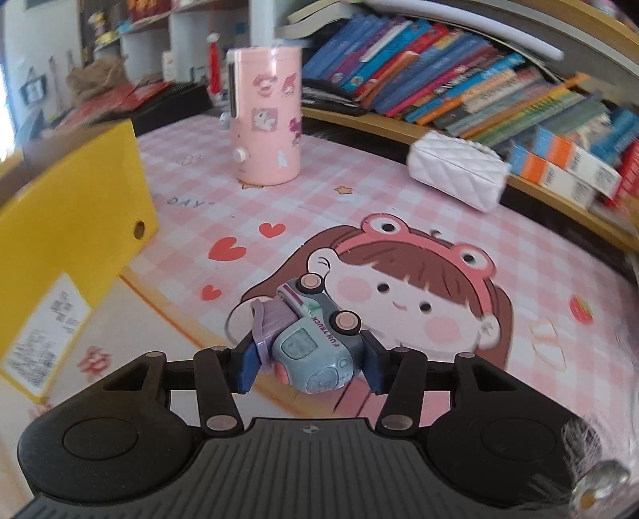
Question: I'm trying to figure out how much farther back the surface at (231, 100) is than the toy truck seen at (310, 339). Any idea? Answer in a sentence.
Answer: The gap is 15.9 cm.

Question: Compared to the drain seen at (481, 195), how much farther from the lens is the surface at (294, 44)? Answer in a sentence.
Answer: I can't see the drain here.

